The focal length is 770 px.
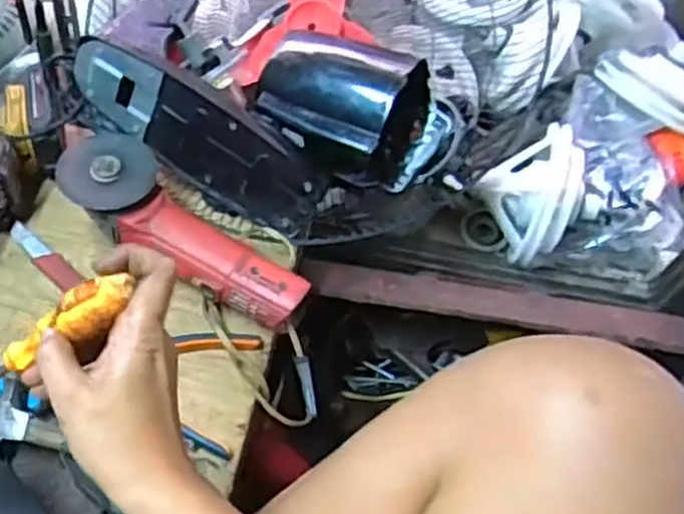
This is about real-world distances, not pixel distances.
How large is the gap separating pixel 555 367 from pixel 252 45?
2.118ft

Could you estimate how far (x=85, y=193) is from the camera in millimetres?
745

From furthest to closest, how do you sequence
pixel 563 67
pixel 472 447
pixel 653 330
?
pixel 563 67
pixel 653 330
pixel 472 447

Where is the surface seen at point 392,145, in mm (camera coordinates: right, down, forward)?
(46, -112, 837)

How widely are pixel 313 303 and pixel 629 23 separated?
512 millimetres

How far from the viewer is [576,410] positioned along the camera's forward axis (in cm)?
35.1

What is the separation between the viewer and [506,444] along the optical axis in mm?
358

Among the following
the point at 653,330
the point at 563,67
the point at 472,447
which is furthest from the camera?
the point at 563,67

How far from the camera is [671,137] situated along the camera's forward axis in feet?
3.471

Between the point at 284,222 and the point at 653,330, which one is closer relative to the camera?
the point at 284,222

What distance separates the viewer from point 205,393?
2.388ft

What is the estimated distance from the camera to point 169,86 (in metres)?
0.759

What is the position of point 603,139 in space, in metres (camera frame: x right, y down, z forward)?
(0.292, -0.132, 1.005)

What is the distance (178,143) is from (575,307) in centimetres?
49.3

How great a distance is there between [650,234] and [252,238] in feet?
1.677

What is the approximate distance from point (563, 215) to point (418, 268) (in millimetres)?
181

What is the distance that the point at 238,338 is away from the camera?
0.772 meters

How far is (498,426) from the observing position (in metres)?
0.364

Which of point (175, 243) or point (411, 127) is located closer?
point (175, 243)

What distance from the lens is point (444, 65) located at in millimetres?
987

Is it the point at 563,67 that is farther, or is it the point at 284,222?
the point at 563,67

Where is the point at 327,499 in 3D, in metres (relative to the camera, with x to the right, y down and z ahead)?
(-0.008, 0.131, 0.414)

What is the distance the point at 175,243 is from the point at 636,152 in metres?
0.567
